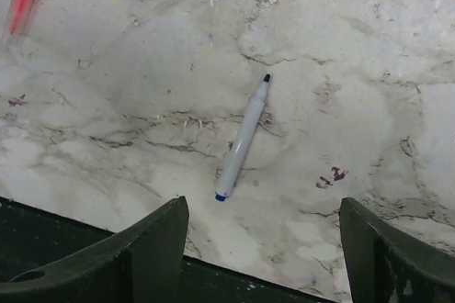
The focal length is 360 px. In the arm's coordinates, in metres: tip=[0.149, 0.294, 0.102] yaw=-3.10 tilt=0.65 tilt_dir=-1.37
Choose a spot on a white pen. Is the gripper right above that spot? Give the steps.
White pen: pixel (238, 152)
Spot straight below the gripper: (284, 159)
Error right in the image ≈ -0.029 m
Error up in the image ≈ 0.005 m
Image right, in the arm's axes = (cos(yaw), sin(yaw)) = (cos(-3.10), sin(-3.10)) = (-0.999, -0.042)
Image up, in the arm's axes = (-sin(yaw), cos(yaw)) = (0.042, -0.999)
Move = error right × image right + error up × image up = -0.029 × (-0.999, -0.042) + 0.005 × (0.042, -0.999) = (0.029, -0.004) m
New position = tip + move = (0.149, 0.294) + (0.029, -0.004) = (0.178, 0.290) m
Distance to move = √(0.029² + (-0.004)²) = 0.029 m
Lined up (within 0.02 m)? 0.029 ≥ 0.02, so no
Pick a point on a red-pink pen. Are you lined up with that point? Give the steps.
Red-pink pen: pixel (15, 28)
Spot straight below the gripper: (284, 159)
Error right in the image ≈ -0.172 m
Error up in the image ≈ 0.085 m
Image right, in the arm's axes = (cos(yaw), sin(yaw)) = (cos(-3.10), sin(-3.10)) = (-0.999, -0.042)
Image up, in the arm's axes = (-sin(yaw), cos(yaw)) = (0.042, -0.999)
Move = error right × image right + error up × image up = -0.172 × (-0.999, -0.042) + 0.085 × (0.042, -0.999) = (0.175, -0.078) m
New position = tip + move = (0.149, 0.294) + (0.175, -0.078) = (0.324, 0.216) m
Distance to move = √(0.175² + (-0.078)²) = 0.192 m
Lined up (within 0.02 m)? 0.192 ≥ 0.02, so no
